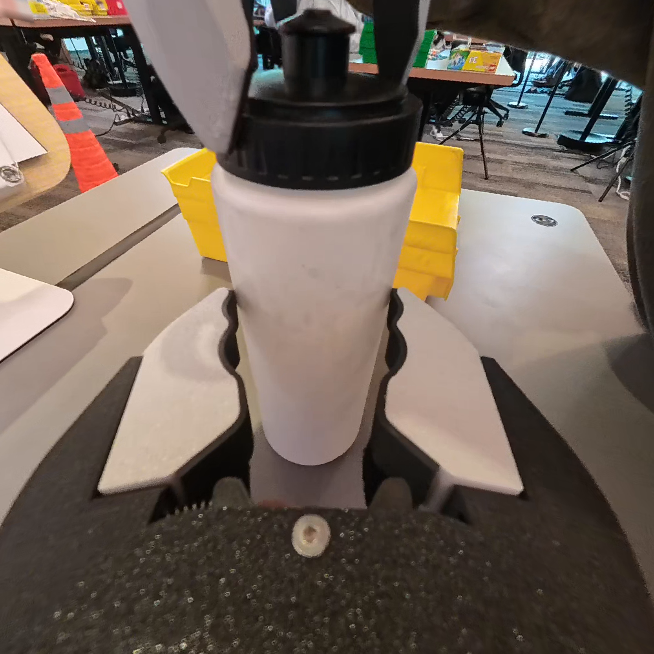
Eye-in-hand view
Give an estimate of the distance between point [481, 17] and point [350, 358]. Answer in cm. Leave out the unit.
26.5
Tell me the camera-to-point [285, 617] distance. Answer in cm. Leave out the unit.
4.3
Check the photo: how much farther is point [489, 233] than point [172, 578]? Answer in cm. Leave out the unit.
40.3
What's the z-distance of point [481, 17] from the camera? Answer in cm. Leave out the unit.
21.8
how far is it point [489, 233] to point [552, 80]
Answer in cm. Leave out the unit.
573.5
